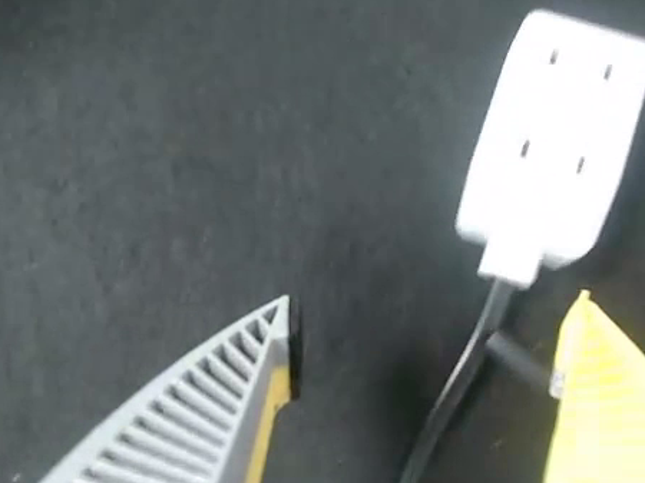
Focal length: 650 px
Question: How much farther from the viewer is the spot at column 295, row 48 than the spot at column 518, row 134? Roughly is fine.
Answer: Approx. 25 mm.

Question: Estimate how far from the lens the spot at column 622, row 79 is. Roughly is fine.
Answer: Approx. 136 mm.

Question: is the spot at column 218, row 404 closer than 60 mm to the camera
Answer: Nope.

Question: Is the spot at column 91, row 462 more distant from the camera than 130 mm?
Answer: Nope.

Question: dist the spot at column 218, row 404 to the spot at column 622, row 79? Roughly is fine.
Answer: Approx. 105 mm.

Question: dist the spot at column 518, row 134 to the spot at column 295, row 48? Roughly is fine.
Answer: Approx. 60 mm.

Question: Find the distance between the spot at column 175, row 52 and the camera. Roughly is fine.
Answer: Approx. 163 mm.

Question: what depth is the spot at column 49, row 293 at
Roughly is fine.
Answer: Approx. 154 mm.

